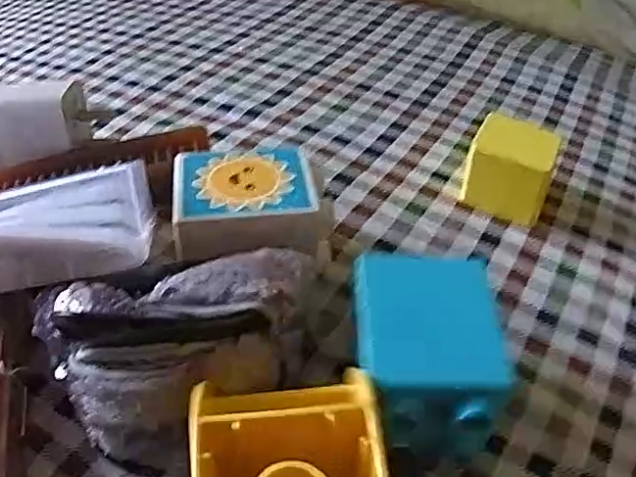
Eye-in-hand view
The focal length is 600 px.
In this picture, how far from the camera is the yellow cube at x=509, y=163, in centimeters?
Around 18.4 cm.

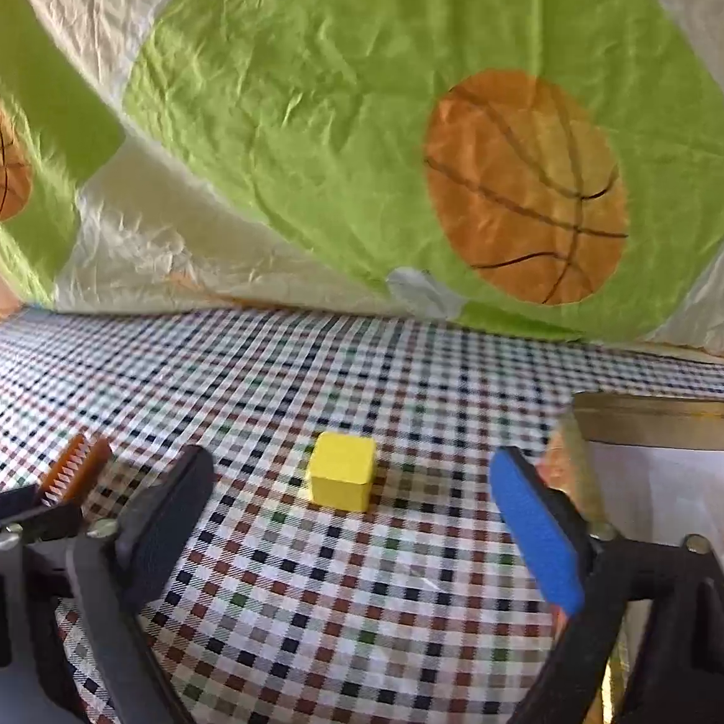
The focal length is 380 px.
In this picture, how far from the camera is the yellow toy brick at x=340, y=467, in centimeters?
Around 16.9 cm.

